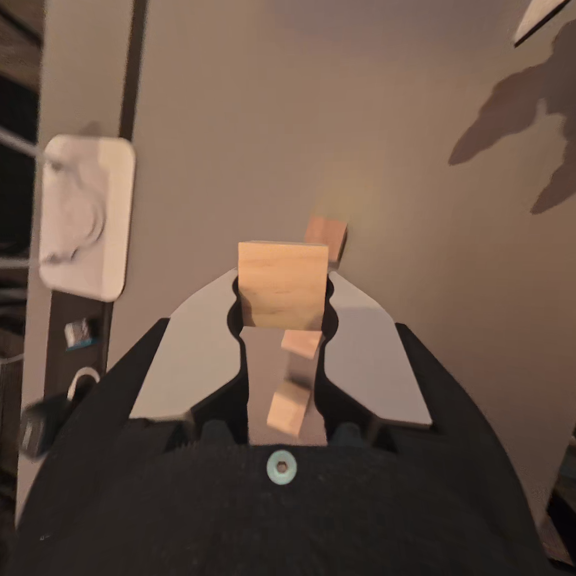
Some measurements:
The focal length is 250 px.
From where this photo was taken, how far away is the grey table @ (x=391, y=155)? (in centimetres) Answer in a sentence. Along the camera's viewing axis, the grey table @ (x=391, y=155) is 28.0 centimetres out.
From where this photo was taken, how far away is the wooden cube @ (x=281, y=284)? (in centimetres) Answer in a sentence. Along the camera's viewing axis, the wooden cube @ (x=281, y=284) is 11.0 centimetres out.
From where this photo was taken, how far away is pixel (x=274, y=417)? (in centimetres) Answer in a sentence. Along the camera's viewing axis, pixel (x=274, y=417) is 28.7 centimetres out.
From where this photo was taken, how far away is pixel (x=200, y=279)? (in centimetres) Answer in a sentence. Along the camera's viewing axis, pixel (x=200, y=279) is 34.3 centimetres out.
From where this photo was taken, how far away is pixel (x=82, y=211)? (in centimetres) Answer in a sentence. Along the camera's viewing axis, pixel (x=82, y=211) is 36.9 centimetres out.
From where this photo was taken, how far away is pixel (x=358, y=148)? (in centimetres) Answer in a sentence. Along the camera's viewing axis, pixel (x=358, y=148) is 28.8 centimetres out.
